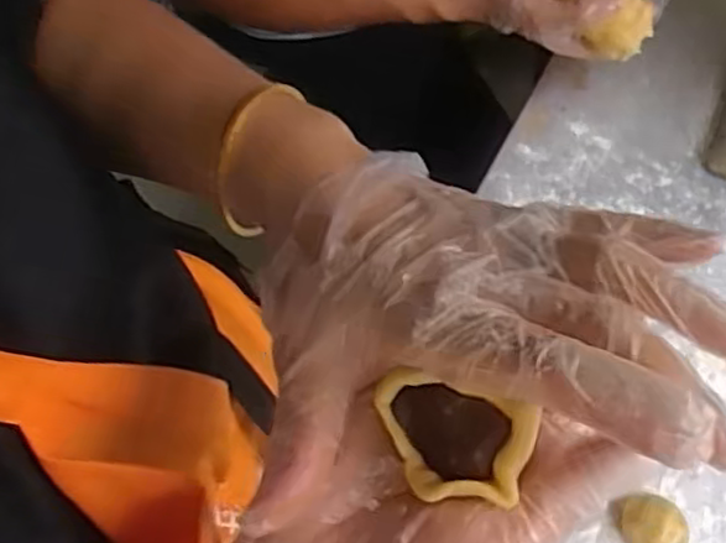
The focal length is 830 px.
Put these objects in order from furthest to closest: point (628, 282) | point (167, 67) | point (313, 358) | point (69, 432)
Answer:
point (167, 67)
point (69, 432)
point (313, 358)
point (628, 282)

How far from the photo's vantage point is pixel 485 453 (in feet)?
0.91

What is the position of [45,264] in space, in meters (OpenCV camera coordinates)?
(-0.114, -0.003, 0.308)

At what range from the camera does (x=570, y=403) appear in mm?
240

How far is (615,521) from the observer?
701 millimetres

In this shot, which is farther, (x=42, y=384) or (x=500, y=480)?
(x=42, y=384)

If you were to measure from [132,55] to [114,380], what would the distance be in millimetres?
143

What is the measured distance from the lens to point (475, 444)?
0.28 meters

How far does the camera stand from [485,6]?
74.6 centimetres

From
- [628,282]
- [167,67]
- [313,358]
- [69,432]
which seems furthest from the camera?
[167,67]

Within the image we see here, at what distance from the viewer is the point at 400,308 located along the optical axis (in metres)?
0.28

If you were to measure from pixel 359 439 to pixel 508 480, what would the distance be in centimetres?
5.8

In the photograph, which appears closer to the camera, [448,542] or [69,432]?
[448,542]

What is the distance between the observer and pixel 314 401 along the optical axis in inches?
11.48

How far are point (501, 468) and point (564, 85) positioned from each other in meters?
0.62

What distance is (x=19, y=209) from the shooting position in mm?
303

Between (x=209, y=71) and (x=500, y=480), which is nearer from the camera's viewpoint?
(x=500, y=480)

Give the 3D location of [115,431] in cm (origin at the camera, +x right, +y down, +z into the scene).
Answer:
(-10.2, 6.6, 35.1)

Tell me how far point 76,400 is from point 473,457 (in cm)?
15.2

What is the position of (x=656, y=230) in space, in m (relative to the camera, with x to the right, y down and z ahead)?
(0.104, -0.014, 0.289)

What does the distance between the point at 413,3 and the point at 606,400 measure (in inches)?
23.33

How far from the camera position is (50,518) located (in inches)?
12.05

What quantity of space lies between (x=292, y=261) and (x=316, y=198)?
0.083ft
